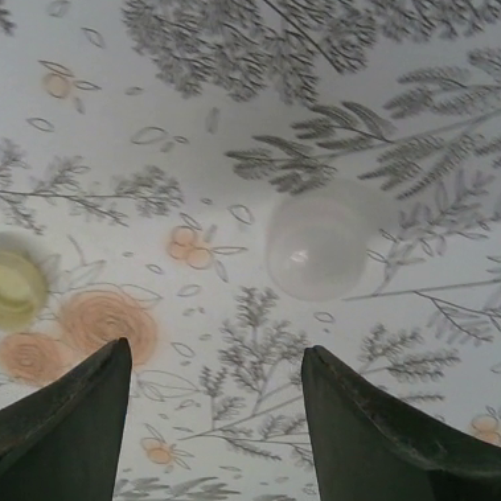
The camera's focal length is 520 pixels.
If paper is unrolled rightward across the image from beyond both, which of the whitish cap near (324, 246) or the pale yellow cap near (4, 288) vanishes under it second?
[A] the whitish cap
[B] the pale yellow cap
[A]
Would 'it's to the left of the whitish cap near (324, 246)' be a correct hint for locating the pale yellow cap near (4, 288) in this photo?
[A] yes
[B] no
[A]
